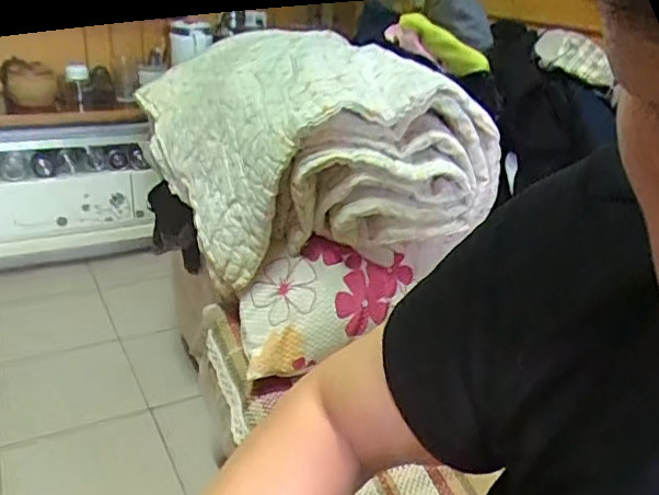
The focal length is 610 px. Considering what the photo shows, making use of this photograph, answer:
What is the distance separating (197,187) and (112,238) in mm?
986

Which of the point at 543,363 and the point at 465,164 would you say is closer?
the point at 543,363

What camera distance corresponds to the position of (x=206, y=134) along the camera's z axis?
3.489ft

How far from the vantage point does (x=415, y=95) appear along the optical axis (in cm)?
83.1

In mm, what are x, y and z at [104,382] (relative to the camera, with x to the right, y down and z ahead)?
(-529, 318, 1438)

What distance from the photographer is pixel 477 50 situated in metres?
1.090

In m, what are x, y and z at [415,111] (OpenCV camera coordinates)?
(0.120, -0.190, 0.854)

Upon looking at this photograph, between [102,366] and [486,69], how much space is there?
3.525 feet

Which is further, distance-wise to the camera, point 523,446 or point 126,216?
point 126,216

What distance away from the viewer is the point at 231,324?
3.183 feet

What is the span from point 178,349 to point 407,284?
0.880 metres

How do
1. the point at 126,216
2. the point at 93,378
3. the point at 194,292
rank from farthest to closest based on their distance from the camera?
the point at 126,216 → the point at 93,378 → the point at 194,292

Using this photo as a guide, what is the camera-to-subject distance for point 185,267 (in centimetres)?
123.7

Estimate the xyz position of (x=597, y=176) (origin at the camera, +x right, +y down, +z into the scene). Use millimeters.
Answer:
(116, -31, 264)

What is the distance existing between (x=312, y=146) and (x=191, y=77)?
431mm

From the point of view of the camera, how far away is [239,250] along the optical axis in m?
0.922

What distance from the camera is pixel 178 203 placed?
1.186 metres

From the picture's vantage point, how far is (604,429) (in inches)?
9.83

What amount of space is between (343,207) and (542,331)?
0.610m

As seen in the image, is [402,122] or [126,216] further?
[126,216]

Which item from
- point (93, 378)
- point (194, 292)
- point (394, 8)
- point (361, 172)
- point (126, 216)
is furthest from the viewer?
point (126, 216)

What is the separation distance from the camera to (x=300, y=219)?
882 millimetres

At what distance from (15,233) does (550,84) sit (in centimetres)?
150.7
